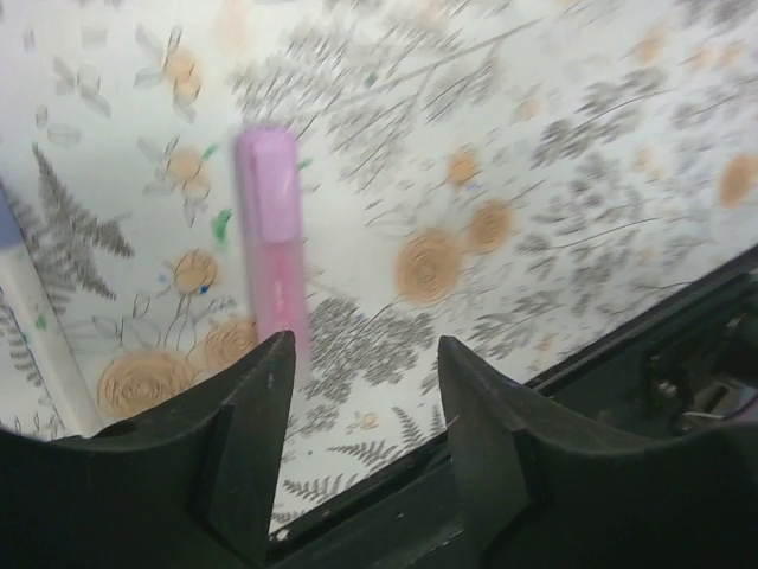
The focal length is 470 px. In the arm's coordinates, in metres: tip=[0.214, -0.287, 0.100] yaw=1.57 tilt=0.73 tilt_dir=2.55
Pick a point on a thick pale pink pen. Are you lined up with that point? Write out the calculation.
Thick pale pink pen: at (269, 172)
Going straight down, the gripper lands at: (292, 284)
Error right in the image ≈ -0.008 m
Error up in the image ≈ 0.051 m
Image right, in the arm's axes = (cos(yaw), sin(yaw)) = (cos(1.57), sin(1.57)) = (0.001, 1.000)
Image up, in the arm's axes = (-sin(yaw), cos(yaw)) = (-1.000, 0.001)
Move = error right · image right + error up · image up = -0.008 · (0.001, 1.000) + 0.051 · (-1.000, 0.001) = (-0.051, -0.008) m
Target = tip + move = (0.214, -0.287) + (-0.051, -0.008) = (0.163, -0.295) m
Distance to move = √((-0.051)² + (-0.008)²) = 0.052 m
Lined up (within 0.02 m)? 0.052 ≥ 0.02, so no
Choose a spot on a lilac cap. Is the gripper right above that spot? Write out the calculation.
Lilac cap: at (267, 147)
Going straight down, the gripper lands at: (292, 284)
Error right in the image ≈ -0.009 m
Error up in the image ≈ 0.061 m
Image right, in the arm's axes = (cos(yaw), sin(yaw)) = (cos(1.57), sin(1.57)) = (0.001, 1.000)
Image up, in the arm's axes = (-sin(yaw), cos(yaw)) = (-1.000, 0.001)
Move = error right · image right + error up · image up = -0.009 · (0.001, 1.000) + 0.061 · (-1.000, 0.001) = (-0.061, -0.009) m
Target = tip + move = (0.214, -0.287) + (-0.061, -0.009) = (0.153, -0.296) m
Distance to move = √((-0.061)² + (-0.009)²) = 0.062 m
Lined up (within 0.02 m)? 0.062 ≥ 0.02, so no
